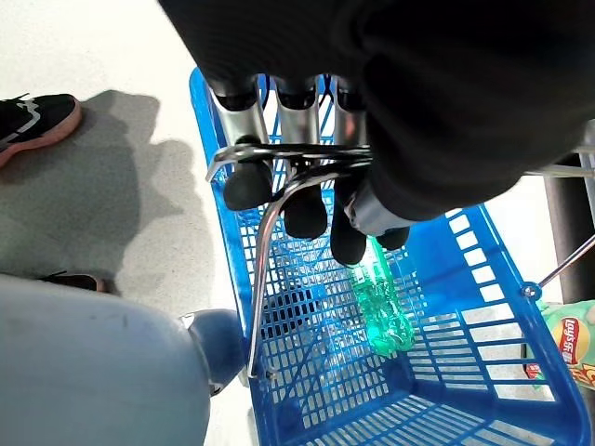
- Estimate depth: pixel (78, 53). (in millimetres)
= 617
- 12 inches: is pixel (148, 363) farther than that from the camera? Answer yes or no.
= No.
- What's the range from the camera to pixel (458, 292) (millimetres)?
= 403
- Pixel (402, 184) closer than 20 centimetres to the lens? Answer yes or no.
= Yes.
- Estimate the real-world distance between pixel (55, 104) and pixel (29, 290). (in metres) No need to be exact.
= 0.68
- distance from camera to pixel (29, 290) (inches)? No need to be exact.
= 4
